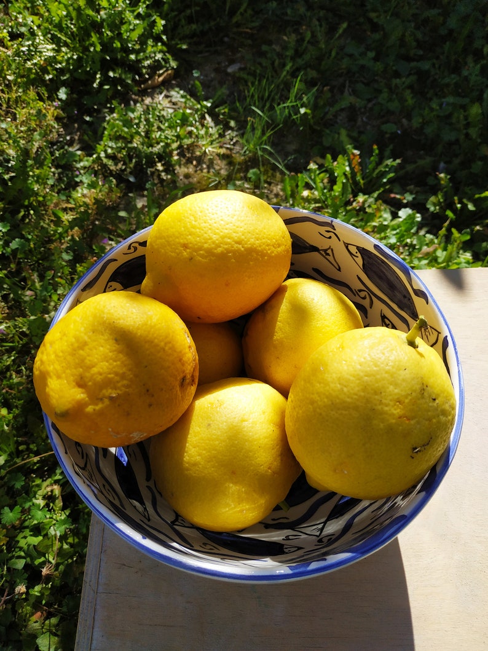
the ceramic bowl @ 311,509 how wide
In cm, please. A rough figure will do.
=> About 20 cm.
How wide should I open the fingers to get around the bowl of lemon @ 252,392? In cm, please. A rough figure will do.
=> About 21 cm.
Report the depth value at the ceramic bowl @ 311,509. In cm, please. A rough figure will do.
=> About 34 cm.
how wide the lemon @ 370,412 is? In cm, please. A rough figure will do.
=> About 8 cm.
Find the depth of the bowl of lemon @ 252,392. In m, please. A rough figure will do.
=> About 0.34 m.
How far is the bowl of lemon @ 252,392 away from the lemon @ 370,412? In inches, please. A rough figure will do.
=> About 3 in.
